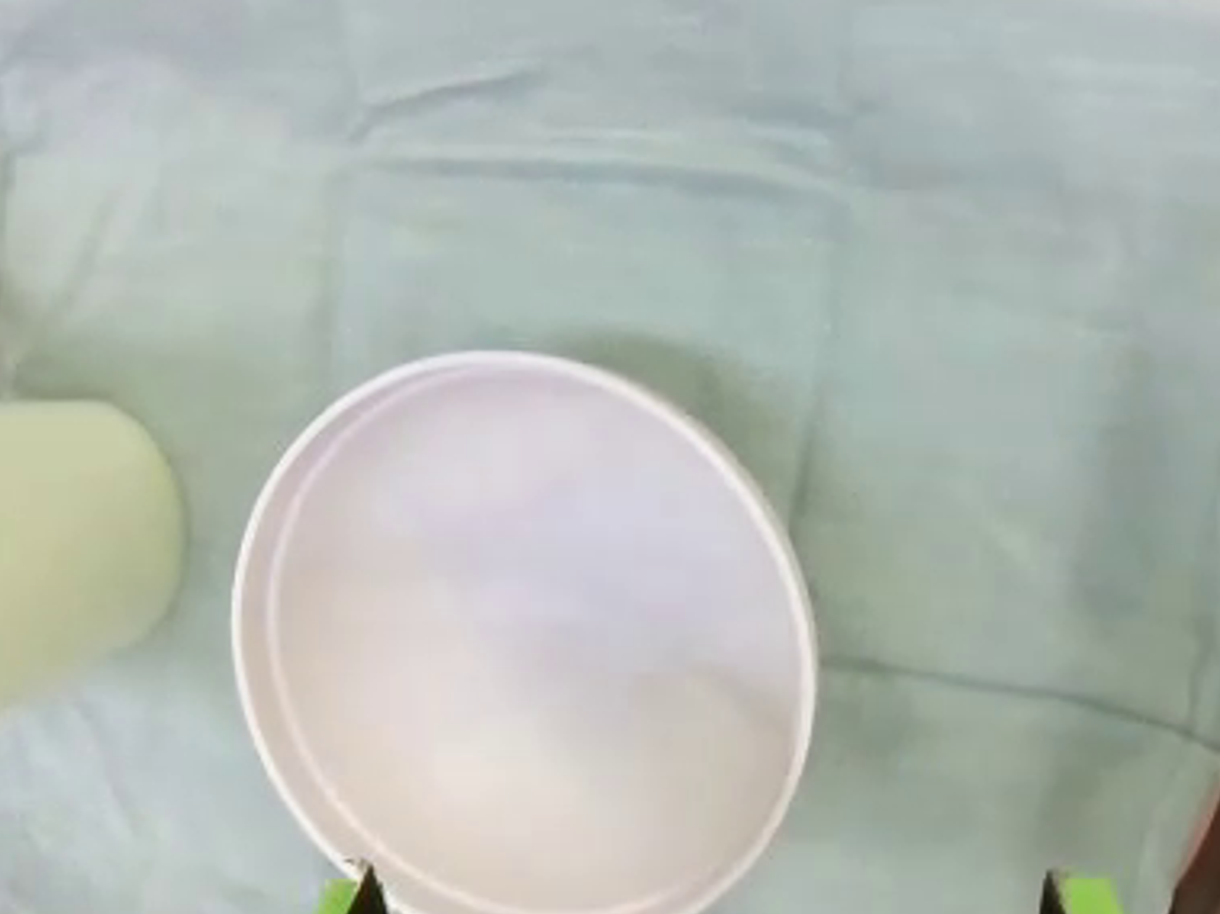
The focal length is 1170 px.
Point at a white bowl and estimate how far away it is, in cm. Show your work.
Location: (526, 632)
Opposite edges: (236, 654), (812, 654)
Apparent size = 812 - 236 = 576 px
True size ≈ 11.3 cm
Distance = focal length · true size / apparent size = 1170 · 11.3 / 576 = 23.0 cm
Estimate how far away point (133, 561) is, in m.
0.255
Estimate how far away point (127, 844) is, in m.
0.307
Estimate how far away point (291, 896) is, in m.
0.295
